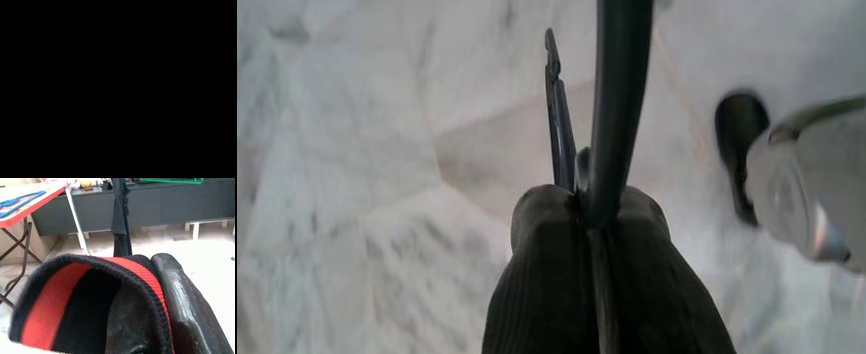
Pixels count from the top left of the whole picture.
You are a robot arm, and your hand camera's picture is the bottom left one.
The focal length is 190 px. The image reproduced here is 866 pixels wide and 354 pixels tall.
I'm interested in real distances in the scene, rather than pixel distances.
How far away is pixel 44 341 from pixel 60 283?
1.01 inches

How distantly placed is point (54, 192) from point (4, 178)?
0.801 meters

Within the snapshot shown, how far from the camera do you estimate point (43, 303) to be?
0.231ft

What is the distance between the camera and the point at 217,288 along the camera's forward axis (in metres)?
1.185

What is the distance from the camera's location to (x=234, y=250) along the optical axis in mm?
1564

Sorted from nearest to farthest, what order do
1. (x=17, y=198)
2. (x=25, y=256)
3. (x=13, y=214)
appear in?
(x=13, y=214)
(x=17, y=198)
(x=25, y=256)

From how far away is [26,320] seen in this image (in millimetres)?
69

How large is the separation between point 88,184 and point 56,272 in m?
1.906

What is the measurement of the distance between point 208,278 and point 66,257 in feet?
4.555

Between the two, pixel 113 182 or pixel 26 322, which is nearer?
pixel 26 322

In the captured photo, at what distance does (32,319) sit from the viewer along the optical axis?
7.0 cm

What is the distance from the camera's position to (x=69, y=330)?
0.263 feet

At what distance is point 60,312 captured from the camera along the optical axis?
76mm

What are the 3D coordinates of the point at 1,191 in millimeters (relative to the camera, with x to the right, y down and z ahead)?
(-639, -412, 1058)

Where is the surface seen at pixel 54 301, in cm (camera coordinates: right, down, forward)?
(-2.4, 1.4, 7.3)

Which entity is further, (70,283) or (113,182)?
(113,182)

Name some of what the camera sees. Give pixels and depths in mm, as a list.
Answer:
- striped cloth (80, 315): 82 mm

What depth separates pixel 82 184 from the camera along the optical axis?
70.45 inches
